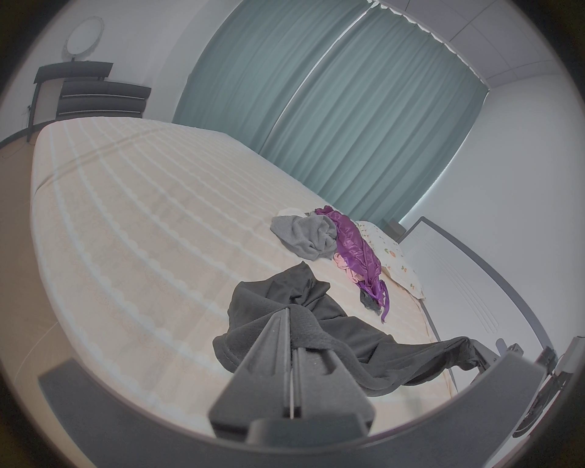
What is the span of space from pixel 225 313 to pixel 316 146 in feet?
5.30

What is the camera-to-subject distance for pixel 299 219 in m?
0.48

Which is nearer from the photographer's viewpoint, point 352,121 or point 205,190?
point 205,190

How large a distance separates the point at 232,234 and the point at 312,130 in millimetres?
1490

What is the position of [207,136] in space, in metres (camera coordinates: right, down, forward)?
(-0.595, -0.687, 0.921)

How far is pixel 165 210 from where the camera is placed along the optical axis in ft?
0.94

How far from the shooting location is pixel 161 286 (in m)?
0.19

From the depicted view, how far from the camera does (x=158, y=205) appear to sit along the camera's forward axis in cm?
28.4

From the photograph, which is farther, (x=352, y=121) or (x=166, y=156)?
(x=352, y=121)

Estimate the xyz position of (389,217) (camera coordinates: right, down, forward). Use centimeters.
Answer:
(109.5, -18.2, 159.5)

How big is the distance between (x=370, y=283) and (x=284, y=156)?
4.848ft

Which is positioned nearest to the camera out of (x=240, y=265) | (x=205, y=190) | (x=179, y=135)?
(x=240, y=265)

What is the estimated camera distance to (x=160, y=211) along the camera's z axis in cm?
27.6

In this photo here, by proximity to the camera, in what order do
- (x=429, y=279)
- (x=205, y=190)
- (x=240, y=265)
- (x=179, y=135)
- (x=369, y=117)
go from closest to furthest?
1. (x=240, y=265)
2. (x=205, y=190)
3. (x=179, y=135)
4. (x=429, y=279)
5. (x=369, y=117)

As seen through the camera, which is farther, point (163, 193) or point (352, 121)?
point (352, 121)

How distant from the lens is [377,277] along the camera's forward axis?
0.51m

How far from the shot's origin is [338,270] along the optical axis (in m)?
0.52

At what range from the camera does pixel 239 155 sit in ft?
3.08

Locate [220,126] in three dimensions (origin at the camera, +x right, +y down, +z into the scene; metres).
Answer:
(-0.851, -1.283, 1.559)

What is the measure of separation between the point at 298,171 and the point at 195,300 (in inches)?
62.48

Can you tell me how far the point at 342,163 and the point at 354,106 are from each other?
1.931 ft

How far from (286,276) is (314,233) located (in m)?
0.18

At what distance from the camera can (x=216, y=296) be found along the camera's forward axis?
23.2cm
